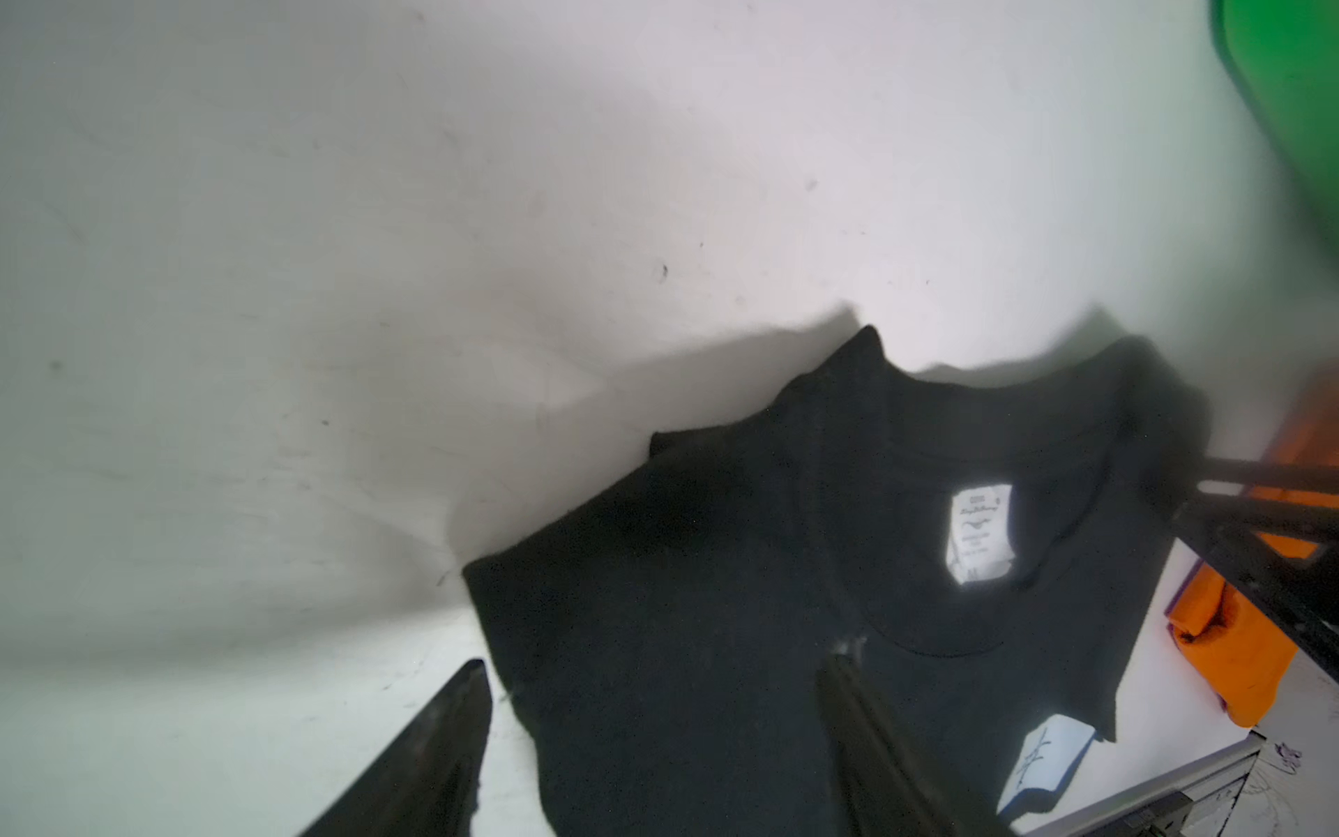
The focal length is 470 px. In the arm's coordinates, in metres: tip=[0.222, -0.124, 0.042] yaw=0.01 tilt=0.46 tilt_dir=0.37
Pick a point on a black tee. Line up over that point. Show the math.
Black tee: at (724, 579)
Going straight down, the gripper lands at: (620, 602)
Gap right in the image ≈ 0.029 m
Gap up in the image ≈ -0.001 m
Image right, in the arm's axes = (cos(yaw), sin(yaw)) = (cos(0.01), sin(0.01)) = (1.000, 0.010)
Image up, in the arm's axes = (-sin(yaw), cos(yaw)) = (-0.010, 1.000)
Move = gap right × image right + gap up × image up = 0.029 × (1.000, 0.010) + (-0.001) × (-0.010, 1.000) = (0.029, -0.001) m
Target = tip + move = (0.222, -0.124) + (0.029, -0.001) = (0.251, -0.125) m
Distance to move = √(0.029² + (-0.001)²) = 0.029 m
Lined up already (within 0.02 m)? 0.029 ≥ 0.02, so no
